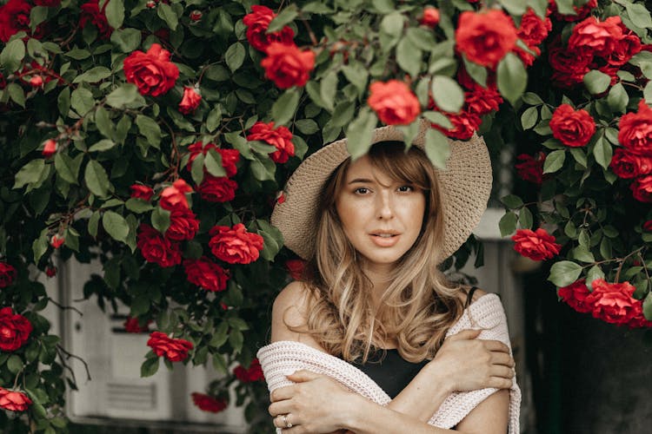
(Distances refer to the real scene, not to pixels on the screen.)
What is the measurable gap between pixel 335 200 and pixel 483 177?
436 millimetres

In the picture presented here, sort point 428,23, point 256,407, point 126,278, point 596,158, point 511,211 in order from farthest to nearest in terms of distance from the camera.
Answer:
point 256,407
point 126,278
point 511,211
point 596,158
point 428,23

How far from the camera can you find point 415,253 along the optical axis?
209 centimetres

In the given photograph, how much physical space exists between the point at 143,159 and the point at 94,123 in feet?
0.46

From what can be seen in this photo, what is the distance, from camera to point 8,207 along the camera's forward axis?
6.68 feet

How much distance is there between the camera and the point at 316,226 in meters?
2.16

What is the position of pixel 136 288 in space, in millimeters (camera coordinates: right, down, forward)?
(-564, 213, 2119)

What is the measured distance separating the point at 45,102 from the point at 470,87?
42.6 inches

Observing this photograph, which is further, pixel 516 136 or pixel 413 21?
pixel 516 136

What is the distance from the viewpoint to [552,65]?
1.85 meters

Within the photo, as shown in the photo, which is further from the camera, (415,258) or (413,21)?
(415,258)

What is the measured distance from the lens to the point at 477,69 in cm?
122

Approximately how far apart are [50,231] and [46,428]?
2.33 feet

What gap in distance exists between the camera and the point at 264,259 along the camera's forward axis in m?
2.05

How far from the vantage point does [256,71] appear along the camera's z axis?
1854 mm

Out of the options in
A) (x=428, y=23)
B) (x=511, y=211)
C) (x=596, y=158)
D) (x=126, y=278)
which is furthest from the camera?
(x=126, y=278)

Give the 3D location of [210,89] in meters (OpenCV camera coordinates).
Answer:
(-0.29, -0.32, 1.82)

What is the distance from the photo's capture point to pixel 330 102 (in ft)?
3.98

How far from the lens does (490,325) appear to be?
6.64 ft

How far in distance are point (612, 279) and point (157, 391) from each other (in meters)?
2.97

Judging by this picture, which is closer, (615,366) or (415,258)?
(415,258)

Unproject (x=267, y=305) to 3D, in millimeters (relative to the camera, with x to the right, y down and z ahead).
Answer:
(-209, 315, 2545)

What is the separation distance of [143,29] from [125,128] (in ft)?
1.19
